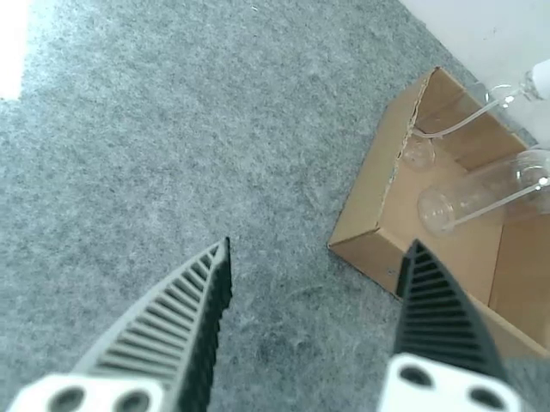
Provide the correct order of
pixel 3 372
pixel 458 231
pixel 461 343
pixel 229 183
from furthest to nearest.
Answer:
pixel 458 231, pixel 229 183, pixel 3 372, pixel 461 343

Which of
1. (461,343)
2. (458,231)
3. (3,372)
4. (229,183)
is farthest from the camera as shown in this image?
(458,231)

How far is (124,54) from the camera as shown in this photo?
0.240 meters

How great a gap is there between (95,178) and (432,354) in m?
0.190

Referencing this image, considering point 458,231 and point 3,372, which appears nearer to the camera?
point 3,372

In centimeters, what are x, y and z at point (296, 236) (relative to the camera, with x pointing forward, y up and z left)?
(25.9, -1.8, -1.5)

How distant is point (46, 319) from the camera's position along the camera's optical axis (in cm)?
18.5

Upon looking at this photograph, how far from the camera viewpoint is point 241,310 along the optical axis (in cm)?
22.8

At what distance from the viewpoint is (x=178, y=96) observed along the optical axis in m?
0.249

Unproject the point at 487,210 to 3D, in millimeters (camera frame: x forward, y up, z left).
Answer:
(302, -1, -165)

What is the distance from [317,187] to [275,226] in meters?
0.047

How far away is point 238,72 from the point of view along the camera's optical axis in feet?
0.909

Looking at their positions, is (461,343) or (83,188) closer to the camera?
(461,343)

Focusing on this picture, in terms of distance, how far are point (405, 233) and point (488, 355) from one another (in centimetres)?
24.0

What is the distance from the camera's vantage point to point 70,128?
0.698 feet

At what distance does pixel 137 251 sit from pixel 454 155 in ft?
0.961

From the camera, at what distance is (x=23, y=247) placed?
189 millimetres

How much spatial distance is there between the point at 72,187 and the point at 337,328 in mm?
178

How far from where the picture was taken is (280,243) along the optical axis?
9.93 inches

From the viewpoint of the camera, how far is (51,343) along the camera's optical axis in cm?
18.3

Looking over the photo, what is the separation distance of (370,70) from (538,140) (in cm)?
29.0

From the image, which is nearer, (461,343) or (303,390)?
(461,343)

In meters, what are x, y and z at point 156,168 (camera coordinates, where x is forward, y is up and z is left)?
(0.228, 0.024, 0.069)
